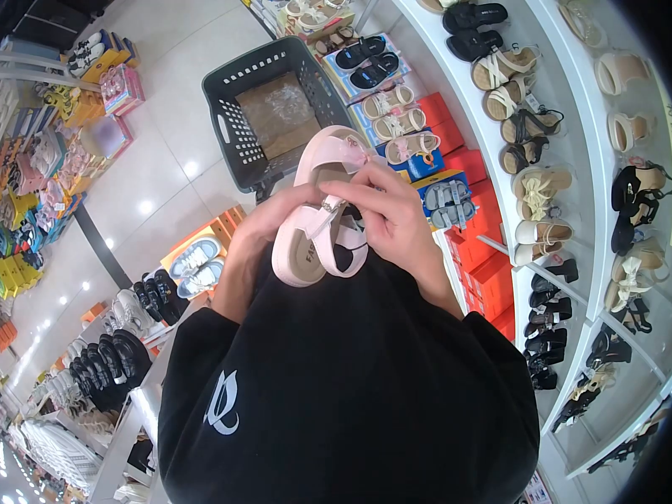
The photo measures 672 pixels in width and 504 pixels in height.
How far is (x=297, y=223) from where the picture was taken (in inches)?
10.94

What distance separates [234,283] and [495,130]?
0.792 metres

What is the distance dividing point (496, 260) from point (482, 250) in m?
0.100

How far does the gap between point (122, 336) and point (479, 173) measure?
1.599m

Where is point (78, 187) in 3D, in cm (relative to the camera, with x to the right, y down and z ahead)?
(-147.9, -38.3, 89.5)

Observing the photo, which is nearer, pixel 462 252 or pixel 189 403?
pixel 189 403

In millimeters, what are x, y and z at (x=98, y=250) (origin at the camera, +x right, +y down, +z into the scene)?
(-1505, -9, 1133)

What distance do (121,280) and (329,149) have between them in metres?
1.684

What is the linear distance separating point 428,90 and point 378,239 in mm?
1243

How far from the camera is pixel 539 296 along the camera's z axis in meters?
0.829

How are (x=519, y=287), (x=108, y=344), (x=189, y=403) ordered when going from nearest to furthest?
(x=189, y=403) → (x=108, y=344) → (x=519, y=287)

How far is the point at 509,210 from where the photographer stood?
2.310 ft

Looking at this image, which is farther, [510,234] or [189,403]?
[510,234]

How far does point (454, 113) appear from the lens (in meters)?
1.055

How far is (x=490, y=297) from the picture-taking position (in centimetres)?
119.7

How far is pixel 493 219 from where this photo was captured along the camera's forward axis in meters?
1.089

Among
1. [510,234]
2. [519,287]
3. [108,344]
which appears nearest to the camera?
[108,344]

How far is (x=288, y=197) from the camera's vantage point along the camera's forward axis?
0.883 ft

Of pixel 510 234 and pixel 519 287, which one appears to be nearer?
pixel 510 234

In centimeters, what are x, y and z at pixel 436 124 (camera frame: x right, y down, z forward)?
(48.2, -58.3, 103.2)

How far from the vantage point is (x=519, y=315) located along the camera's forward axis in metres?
0.889

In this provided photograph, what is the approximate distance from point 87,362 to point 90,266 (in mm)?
1143

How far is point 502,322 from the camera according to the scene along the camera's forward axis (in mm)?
1252
